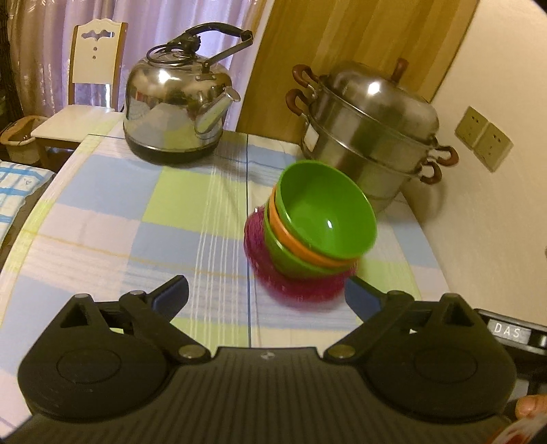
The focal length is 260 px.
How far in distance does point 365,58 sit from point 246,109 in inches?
13.05

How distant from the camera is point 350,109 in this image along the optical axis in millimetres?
393

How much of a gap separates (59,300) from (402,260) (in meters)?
0.617

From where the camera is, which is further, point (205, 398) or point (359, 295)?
point (359, 295)

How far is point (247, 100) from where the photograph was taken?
23.10 inches

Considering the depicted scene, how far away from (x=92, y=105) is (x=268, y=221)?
1617mm

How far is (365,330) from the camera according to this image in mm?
70

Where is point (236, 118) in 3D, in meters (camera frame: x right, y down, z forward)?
(-0.079, -0.254, 0.624)

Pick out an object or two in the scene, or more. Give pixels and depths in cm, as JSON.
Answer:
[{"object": "table", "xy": [103, 212], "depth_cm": 35.6}, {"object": "steamer pot", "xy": [373, 137], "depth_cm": 40.1}]

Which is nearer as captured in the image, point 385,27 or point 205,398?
point 205,398

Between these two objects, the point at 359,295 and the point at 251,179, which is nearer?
the point at 359,295

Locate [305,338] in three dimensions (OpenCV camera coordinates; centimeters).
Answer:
(5.3, 16.8, 32.0)

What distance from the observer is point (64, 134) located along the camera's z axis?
92.9 cm

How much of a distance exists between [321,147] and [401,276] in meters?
0.302

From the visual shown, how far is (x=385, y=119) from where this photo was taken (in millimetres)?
378

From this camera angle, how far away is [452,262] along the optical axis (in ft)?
1.571

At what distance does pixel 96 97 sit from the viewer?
120.5 cm

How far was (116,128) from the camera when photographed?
51.0 cm
